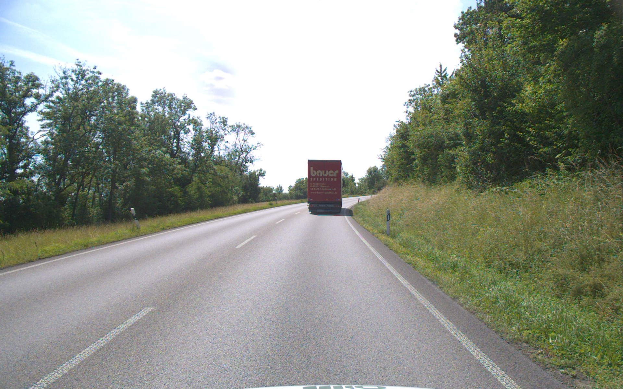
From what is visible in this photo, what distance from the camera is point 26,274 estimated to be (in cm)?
1016

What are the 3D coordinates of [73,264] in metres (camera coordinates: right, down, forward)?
(-5.38, 1.54, 11.62)

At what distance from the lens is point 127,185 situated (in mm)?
64019

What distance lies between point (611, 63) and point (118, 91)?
49.8 m

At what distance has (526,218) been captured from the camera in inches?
461

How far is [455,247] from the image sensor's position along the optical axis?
14551 millimetres

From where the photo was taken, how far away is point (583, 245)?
8.78 metres

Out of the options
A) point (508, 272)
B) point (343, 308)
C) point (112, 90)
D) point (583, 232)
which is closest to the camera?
point (343, 308)

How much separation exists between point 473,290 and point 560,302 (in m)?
1.23

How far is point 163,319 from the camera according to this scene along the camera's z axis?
6399mm

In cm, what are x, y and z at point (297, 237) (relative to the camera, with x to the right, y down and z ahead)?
(-67, 154, 1823)

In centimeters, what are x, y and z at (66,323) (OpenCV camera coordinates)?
(-297, 149, 623)

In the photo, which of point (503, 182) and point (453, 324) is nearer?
point (453, 324)

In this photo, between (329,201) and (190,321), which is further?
(329,201)

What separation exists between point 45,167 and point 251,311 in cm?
4433

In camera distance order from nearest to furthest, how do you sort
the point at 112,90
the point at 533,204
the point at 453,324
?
the point at 453,324 < the point at 533,204 < the point at 112,90

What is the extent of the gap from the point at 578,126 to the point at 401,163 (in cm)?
3315

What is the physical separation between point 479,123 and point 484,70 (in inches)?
73.4

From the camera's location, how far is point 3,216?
3929cm

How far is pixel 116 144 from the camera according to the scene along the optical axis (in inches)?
2319

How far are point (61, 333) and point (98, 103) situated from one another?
50.0 m

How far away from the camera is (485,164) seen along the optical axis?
67.0ft

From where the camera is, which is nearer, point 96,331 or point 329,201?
point 96,331
